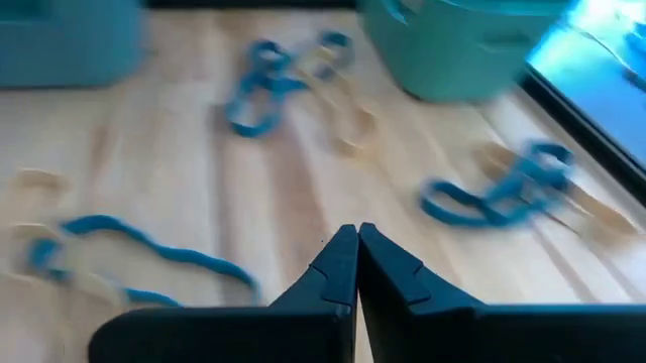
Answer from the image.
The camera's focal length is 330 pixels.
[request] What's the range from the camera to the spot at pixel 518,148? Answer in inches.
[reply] 14.2 inches.
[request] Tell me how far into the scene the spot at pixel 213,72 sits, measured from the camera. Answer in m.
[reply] It's roughly 0.382 meters from the lens.
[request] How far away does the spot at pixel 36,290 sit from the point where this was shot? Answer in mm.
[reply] Its depth is about 207 millimeters.
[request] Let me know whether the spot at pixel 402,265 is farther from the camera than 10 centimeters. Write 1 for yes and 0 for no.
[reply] 0
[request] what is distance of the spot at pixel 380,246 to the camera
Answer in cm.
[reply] Estimated at 8.6 centimeters.
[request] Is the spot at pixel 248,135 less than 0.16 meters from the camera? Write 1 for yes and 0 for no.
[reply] 0
